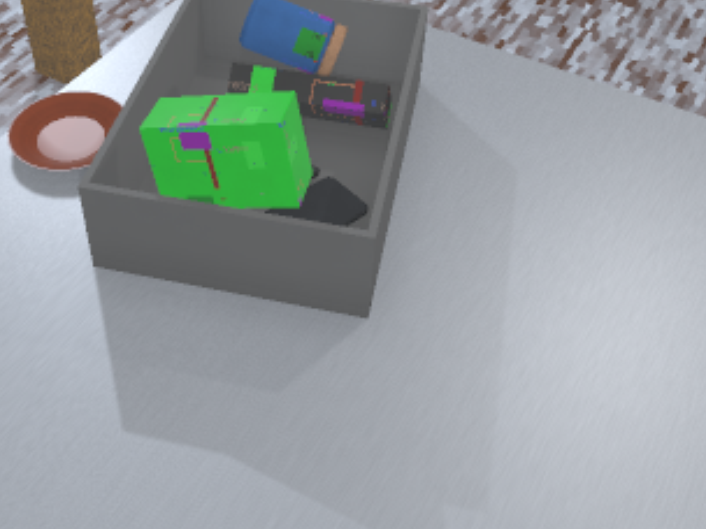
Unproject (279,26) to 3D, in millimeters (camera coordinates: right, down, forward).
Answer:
(-82, -272, 1092)

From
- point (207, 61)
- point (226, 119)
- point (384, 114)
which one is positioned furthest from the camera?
point (207, 61)

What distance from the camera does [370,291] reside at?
0.979m

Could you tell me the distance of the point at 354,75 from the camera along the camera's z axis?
1.273 m

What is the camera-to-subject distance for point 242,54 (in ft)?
4.196

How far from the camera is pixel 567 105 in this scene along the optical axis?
125.6 cm

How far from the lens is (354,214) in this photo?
3.585ft

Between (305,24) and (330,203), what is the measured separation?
8.19 inches

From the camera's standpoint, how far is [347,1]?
46.78 inches

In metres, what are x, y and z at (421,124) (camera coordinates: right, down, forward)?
(0.086, -0.176, 1.219)

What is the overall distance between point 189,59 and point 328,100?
0.217m

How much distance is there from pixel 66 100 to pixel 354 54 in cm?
37.6

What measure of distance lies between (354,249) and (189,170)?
0.189 meters

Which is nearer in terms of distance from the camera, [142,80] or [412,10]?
[142,80]

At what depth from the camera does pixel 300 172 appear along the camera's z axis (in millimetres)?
982

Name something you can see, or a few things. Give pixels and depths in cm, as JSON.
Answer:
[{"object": "plate", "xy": [63, 131], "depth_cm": 117.4}, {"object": "box", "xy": [319, 93], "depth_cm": 112.6}, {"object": "jar", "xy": [291, 35], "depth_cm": 109.5}]

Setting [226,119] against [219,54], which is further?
[219,54]

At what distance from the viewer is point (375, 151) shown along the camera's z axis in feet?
3.858
